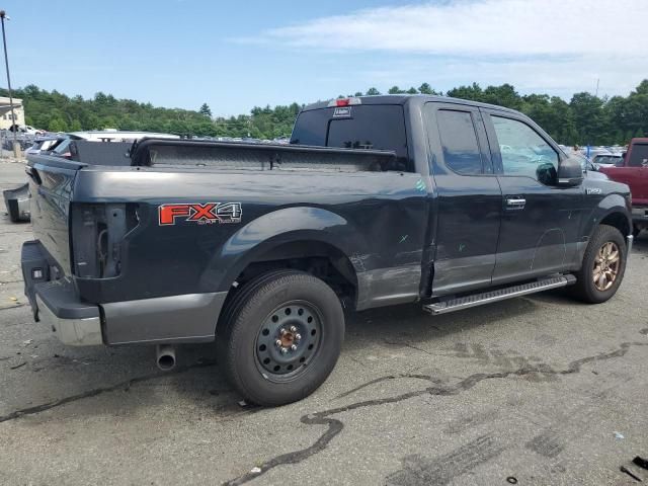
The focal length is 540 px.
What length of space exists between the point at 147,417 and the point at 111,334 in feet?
2.34

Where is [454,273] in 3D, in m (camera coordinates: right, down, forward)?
(1.02, 0.24, 4.25)

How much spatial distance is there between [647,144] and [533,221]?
719cm

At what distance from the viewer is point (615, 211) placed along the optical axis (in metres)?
5.71

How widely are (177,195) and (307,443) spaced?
59.5 inches

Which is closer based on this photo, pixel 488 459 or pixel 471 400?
pixel 488 459

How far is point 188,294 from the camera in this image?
2945mm

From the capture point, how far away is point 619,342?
4.75 m

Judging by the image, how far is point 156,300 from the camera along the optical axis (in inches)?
113

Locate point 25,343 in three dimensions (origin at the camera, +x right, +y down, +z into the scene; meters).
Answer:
(-2.36, 0.80, 4.28)

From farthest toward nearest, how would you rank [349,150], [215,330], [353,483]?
[349,150] → [215,330] → [353,483]

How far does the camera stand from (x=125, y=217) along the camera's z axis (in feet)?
8.88

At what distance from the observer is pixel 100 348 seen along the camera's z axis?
4211mm

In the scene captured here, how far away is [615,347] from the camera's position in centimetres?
462

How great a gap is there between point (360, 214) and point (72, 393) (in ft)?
7.21

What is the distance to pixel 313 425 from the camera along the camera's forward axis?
3.17 metres

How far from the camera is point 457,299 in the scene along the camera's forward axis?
438cm

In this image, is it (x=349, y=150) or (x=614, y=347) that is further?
(x=614, y=347)

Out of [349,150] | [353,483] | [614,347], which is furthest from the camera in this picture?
[614,347]

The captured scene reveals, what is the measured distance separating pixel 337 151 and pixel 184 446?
2.01 metres

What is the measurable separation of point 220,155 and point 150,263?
0.82 meters

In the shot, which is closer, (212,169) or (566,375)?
(212,169)

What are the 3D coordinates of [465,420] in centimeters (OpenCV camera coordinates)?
(86, 108, 327)
